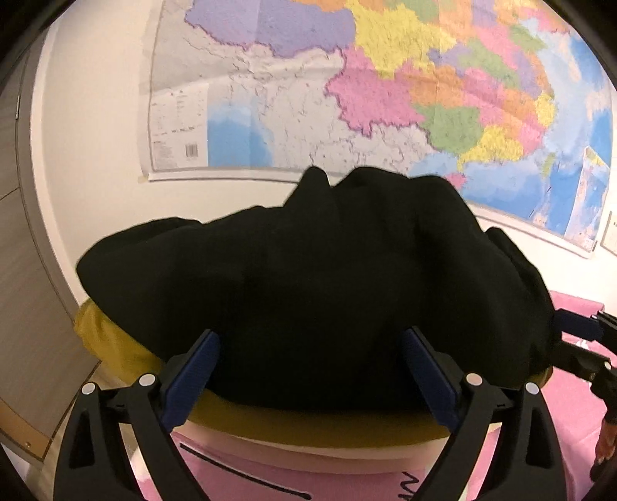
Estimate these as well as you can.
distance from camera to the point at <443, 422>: 2.4 in.
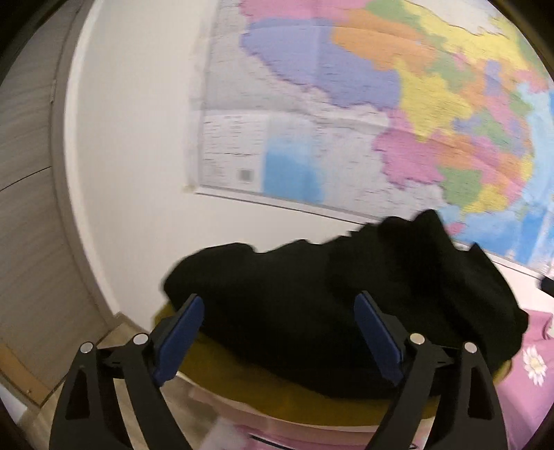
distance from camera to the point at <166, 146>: 15.3 in.
